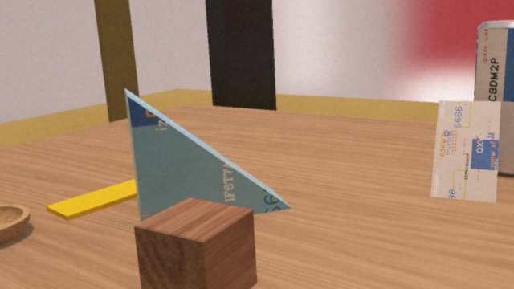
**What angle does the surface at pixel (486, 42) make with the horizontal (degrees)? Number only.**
90

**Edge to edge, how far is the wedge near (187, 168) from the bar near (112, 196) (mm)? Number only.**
22

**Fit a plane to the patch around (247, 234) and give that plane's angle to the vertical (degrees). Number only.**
0

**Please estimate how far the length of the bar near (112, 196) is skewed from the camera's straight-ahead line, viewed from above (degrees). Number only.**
44

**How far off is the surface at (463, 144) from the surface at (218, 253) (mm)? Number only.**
231

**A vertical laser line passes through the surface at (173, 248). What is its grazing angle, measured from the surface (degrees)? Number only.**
0

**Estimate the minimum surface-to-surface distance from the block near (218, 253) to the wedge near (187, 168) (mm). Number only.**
60

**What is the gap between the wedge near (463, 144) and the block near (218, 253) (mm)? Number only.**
171

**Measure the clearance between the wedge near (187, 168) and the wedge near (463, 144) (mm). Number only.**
103

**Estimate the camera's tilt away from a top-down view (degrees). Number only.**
76

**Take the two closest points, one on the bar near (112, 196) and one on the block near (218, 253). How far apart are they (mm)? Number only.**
126

